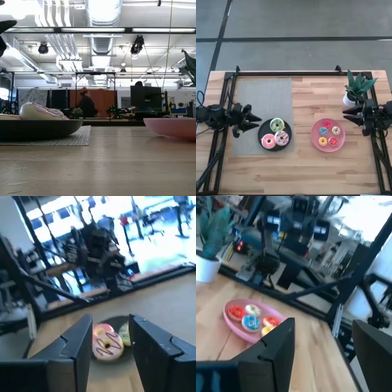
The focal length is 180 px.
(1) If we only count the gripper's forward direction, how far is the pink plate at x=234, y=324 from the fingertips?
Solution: 28.9 cm
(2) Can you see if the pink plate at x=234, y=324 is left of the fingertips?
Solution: yes
